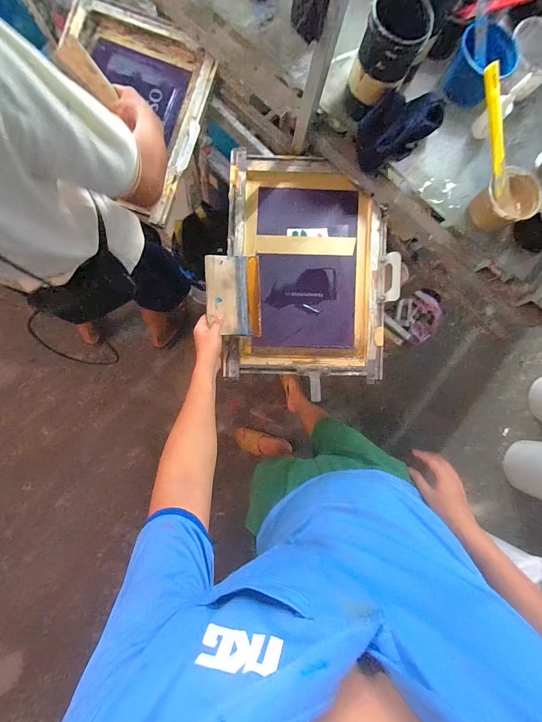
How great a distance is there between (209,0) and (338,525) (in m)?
1.038

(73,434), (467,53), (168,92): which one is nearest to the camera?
(467,53)

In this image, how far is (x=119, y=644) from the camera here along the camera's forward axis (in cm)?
23.1

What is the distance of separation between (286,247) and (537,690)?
0.760 m

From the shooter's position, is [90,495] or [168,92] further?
[90,495]

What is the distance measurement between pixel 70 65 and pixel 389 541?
91.5 centimetres

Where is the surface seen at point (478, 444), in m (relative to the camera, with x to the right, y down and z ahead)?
(1.074, 0.433, 1.502)

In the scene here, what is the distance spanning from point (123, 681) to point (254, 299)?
0.609 m

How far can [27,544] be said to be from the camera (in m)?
1.324

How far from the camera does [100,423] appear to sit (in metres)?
1.264

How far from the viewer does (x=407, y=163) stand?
638mm

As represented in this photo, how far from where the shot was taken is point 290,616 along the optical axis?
236 millimetres

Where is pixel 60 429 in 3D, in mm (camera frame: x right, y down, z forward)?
(-902, 294, 1244)

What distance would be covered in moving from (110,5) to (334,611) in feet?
3.998

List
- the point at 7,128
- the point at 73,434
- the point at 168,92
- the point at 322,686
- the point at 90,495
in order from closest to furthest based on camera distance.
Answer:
1. the point at 322,686
2. the point at 7,128
3. the point at 168,92
4. the point at 73,434
5. the point at 90,495

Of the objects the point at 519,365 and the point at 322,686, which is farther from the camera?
the point at 519,365

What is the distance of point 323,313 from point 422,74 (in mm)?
569

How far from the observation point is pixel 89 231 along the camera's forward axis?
480 mm

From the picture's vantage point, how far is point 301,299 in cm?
75.6

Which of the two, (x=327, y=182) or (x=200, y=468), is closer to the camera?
(x=200, y=468)

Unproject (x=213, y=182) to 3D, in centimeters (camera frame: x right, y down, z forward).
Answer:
(-19.9, -61.6, 100.2)

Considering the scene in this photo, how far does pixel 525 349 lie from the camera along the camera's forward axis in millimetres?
1432

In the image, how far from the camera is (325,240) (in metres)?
0.748
